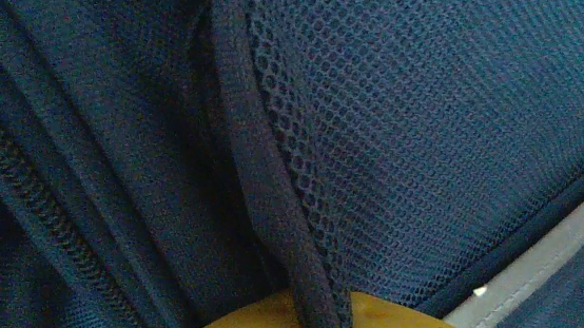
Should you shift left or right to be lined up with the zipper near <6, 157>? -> Left.
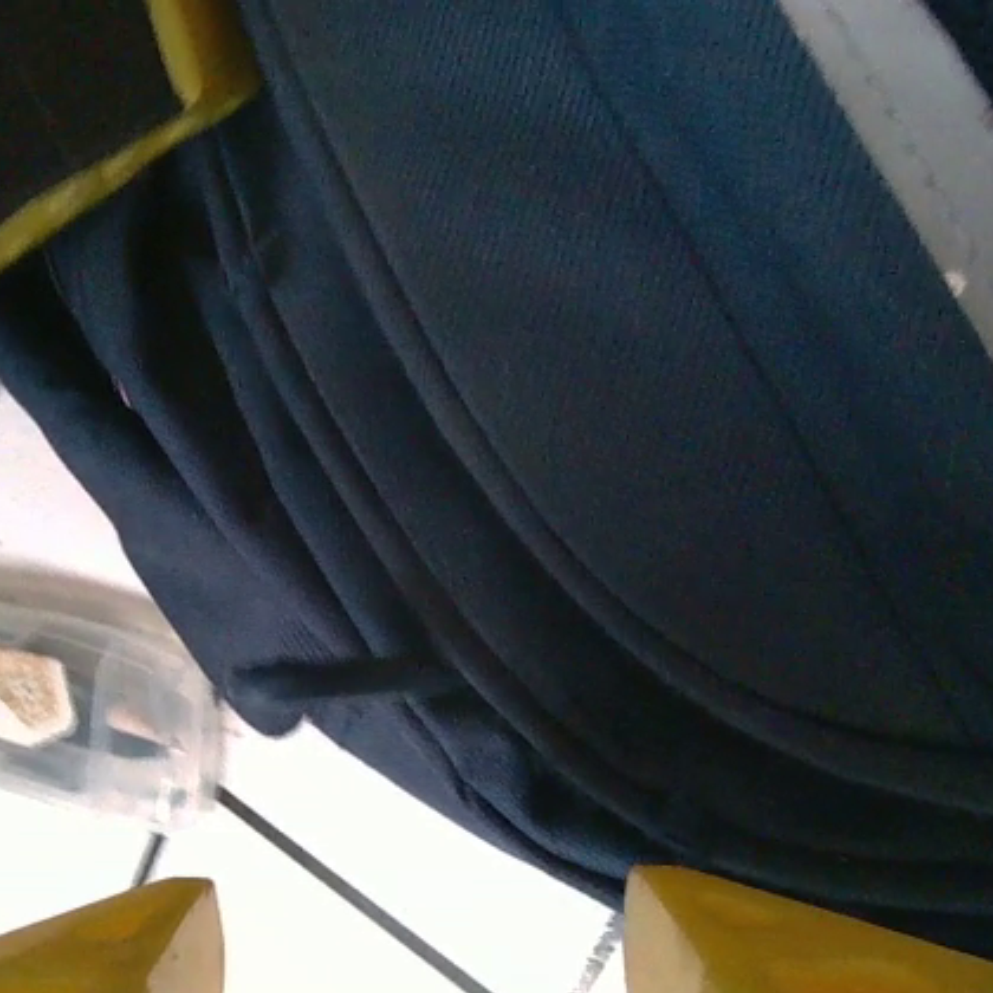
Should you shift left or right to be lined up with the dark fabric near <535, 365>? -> Right.
